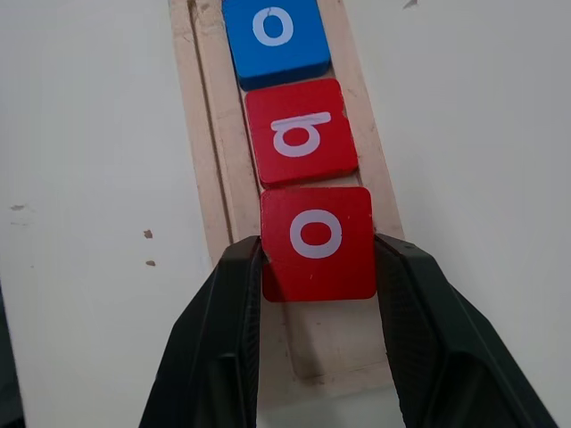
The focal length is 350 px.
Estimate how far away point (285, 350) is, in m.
0.117
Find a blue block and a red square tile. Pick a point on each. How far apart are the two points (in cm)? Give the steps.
Blue block: at (277, 36), depth ~ 12.2 cm
Red square tile: at (302, 140), depth ~ 11.9 cm
Offset in the image plane ~ 3.8 cm
Depth offset = 12.2 - 11.9 = 0.3 cm
Total distance = sqrt(offset in the image plane**2 + depth offset**2) = sqrt(3.8**2 + 0.3**2) = 3.8 cm
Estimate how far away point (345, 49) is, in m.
0.132
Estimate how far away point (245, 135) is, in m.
0.125
